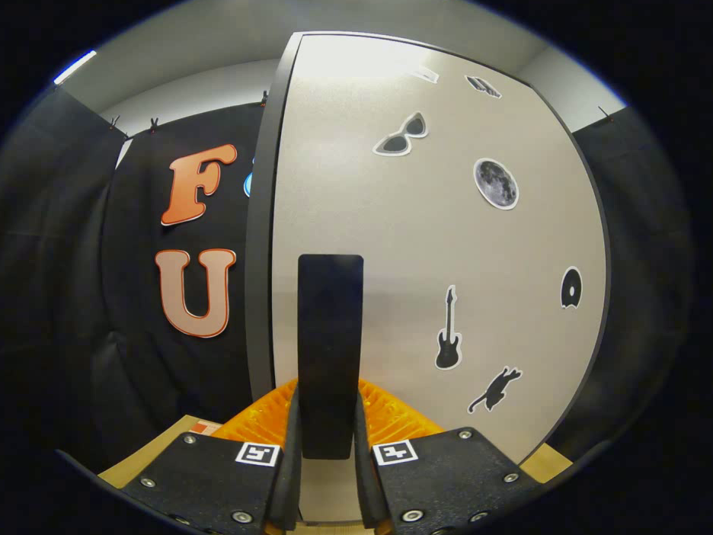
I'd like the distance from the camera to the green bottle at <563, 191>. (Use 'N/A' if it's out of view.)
N/A
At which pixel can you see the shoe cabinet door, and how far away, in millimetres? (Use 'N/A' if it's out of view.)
<442, 243>, 157 millimetres
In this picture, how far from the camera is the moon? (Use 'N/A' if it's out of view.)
~164 millimetres
